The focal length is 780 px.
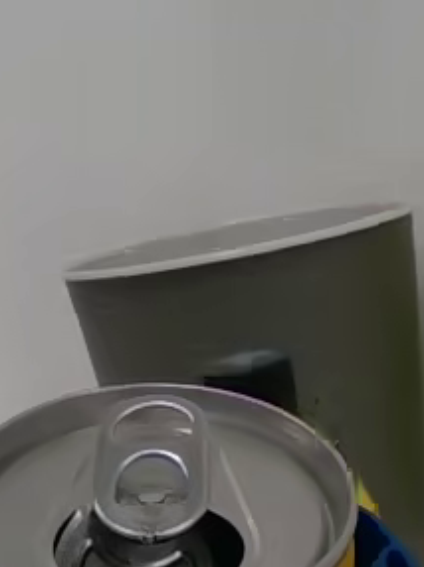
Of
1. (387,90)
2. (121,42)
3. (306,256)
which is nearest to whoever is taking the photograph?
(306,256)

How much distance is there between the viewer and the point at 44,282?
664mm

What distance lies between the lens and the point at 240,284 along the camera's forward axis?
1.149 ft

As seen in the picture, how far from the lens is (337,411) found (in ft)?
1.23

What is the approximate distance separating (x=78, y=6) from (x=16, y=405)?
35.9 centimetres

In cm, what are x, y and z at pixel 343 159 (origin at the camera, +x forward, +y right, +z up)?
(52.4, 8.7, 8.3)

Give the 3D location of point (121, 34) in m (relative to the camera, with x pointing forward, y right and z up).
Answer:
(0.571, -0.068, 0.186)

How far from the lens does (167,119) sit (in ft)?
1.88

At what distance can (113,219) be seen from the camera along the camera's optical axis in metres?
0.61

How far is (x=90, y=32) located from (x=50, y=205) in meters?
0.14

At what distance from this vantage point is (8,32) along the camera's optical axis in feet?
2.02

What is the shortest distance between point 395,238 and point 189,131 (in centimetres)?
23.0

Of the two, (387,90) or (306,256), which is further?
(387,90)

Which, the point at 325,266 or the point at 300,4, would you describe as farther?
the point at 300,4

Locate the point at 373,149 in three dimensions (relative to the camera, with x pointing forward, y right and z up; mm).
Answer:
(514, 105, 88)

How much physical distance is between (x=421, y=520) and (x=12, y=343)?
402 millimetres

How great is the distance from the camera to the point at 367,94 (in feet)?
1.66

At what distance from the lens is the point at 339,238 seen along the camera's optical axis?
35.4 cm

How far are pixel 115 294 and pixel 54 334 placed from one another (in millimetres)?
316

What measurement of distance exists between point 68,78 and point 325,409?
359 mm

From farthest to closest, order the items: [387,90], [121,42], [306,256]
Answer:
[121,42] > [387,90] > [306,256]

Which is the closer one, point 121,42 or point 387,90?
point 387,90

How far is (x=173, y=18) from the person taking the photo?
1.806 feet
